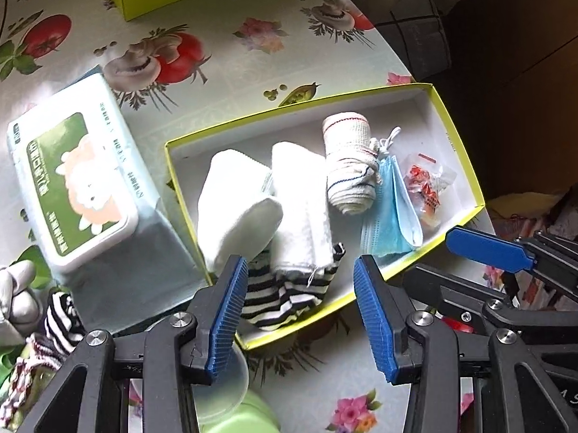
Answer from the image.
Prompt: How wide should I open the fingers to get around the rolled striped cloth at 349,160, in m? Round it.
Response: 0.04 m

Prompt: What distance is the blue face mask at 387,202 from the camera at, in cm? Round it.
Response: 24 cm

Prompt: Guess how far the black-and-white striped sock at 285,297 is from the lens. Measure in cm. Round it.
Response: 19 cm

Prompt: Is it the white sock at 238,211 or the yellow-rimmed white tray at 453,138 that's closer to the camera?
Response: the white sock

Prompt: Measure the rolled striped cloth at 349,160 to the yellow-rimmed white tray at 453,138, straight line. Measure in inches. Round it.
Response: 6 in

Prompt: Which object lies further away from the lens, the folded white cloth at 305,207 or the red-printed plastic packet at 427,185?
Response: the red-printed plastic packet

